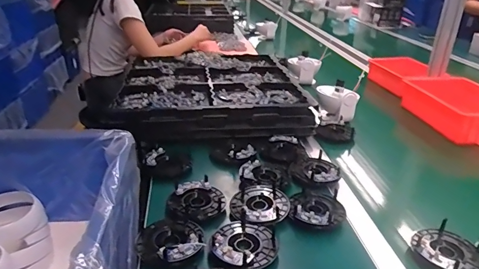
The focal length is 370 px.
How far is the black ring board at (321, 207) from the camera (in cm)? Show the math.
Edge pixels: (290, 205), (346, 217)
True size: about 10.0 cm
Apparent size = sqrt((346 - 290)^2 + (217 - 205)^2) = 57 px
Distance from the camera = focal length * true size / apparent size = 370 * 10.0 / 57 = 64.9 cm
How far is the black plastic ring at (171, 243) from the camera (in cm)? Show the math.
Edge pixels: (136, 244), (205, 244)
True size: about 10.5 cm
Apparent size = 205 - 136 = 69 px
Distance from the camera = focal length * true size / apparent size = 370 * 10.5 / 69 = 56.3 cm
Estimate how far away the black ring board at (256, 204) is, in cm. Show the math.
Edge pixels: (230, 201), (290, 208)
True size: about 10.8 cm
Apparent size = sqrt((290 - 230)^2 + (208 - 201)^2) = 60 px
Distance from the camera = focal length * true size / apparent size = 370 * 10.8 / 60 = 66.6 cm
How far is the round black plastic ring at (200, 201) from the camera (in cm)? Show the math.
Edge pixels: (166, 201), (226, 201)
True size: about 10.6 cm
Apparent size = 226 - 166 = 60 px
Distance from the camera = focal length * true size / apparent size = 370 * 10.6 / 60 = 65.4 cm
